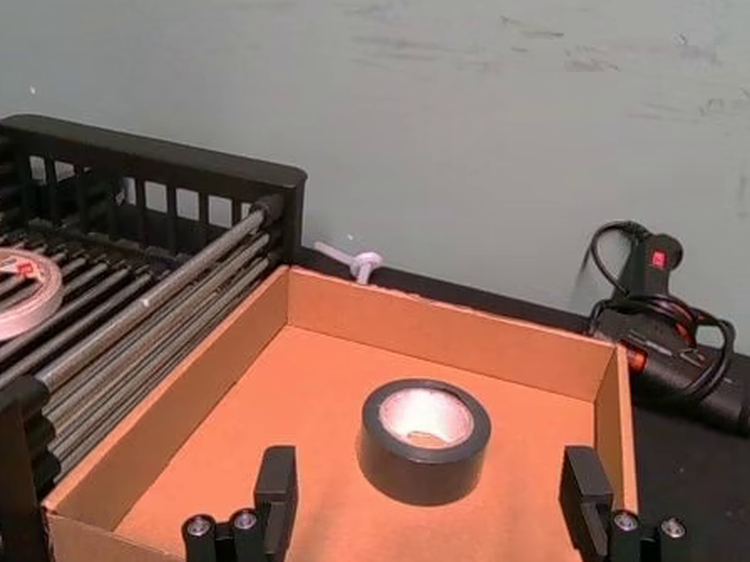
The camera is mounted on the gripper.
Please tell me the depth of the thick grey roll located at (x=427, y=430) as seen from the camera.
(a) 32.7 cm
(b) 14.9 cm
(a) 32.7 cm
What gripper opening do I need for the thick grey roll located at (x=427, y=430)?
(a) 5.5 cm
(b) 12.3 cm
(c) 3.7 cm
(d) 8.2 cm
(a) 5.5 cm
